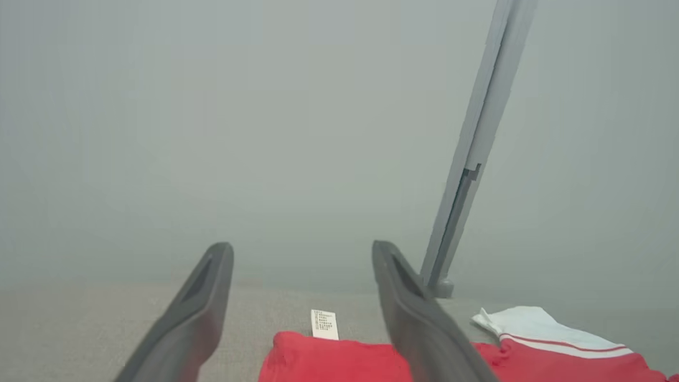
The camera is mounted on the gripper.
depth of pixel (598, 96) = 28.4 inches.
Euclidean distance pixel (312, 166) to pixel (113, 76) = 13.8 inches.
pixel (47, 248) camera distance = 22.8 inches.
